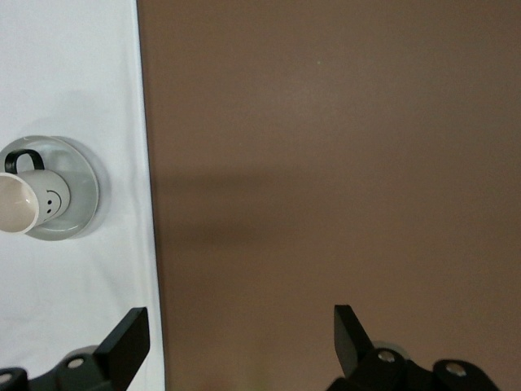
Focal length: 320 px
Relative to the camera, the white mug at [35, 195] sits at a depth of 463 millimeters.
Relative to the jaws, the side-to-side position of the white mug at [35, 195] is 324 millimeters to the left.
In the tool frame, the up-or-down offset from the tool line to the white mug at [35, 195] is 26 millimeters up.
